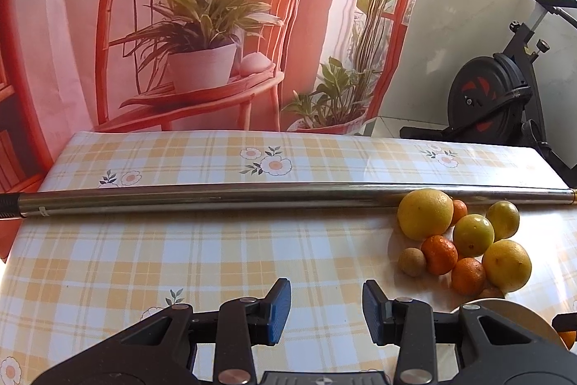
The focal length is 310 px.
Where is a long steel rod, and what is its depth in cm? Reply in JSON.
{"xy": [205, 197], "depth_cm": 28.4}
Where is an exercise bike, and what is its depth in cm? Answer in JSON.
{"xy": [494, 105], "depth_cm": 105.7}
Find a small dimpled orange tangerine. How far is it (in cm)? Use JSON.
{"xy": [439, 251], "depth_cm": 27.8}
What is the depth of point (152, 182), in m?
0.312
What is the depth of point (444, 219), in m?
0.298
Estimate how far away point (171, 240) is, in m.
0.269
